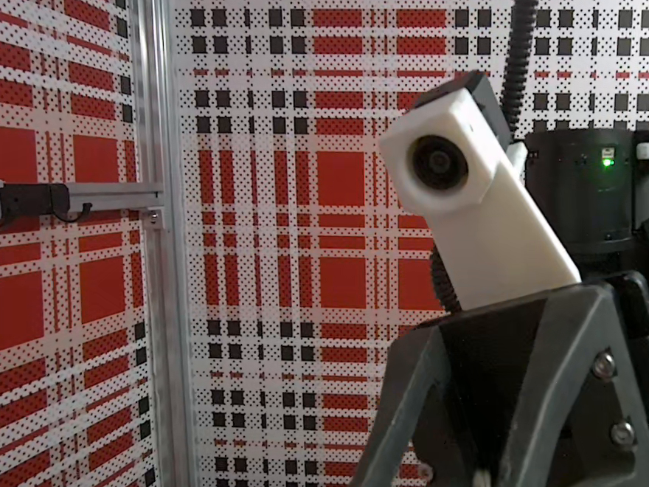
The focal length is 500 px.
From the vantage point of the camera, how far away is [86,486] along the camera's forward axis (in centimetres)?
73.8

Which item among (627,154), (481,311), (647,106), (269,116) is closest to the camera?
(481,311)

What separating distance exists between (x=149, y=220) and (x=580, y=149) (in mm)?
681

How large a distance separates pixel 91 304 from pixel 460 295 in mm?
629

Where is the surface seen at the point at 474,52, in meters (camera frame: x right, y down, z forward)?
(0.202, -0.243, 0.650)

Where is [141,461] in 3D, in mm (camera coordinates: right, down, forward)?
(-240, 289, 816)

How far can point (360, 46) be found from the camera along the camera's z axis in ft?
2.309

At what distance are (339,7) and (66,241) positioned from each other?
0.426m

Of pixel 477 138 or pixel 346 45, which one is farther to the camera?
pixel 346 45

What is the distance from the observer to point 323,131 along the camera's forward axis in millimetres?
736

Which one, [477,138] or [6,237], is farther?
[6,237]

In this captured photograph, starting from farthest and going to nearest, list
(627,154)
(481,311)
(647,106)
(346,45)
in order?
1. (346,45)
2. (647,106)
3. (627,154)
4. (481,311)

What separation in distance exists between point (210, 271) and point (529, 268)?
0.683 m

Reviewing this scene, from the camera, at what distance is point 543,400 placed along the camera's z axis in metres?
0.115

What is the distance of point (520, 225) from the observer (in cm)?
16.9

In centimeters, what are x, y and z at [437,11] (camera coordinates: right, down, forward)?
(15.4, -29.3, 66.1)

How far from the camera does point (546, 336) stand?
135 millimetres

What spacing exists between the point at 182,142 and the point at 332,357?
0.359 m

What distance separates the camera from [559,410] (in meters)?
0.116

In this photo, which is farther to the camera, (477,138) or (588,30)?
(588,30)

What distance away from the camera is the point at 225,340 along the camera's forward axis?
0.826 metres

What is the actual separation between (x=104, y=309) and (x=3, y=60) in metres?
0.284

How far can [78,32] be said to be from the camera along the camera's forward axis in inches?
27.58
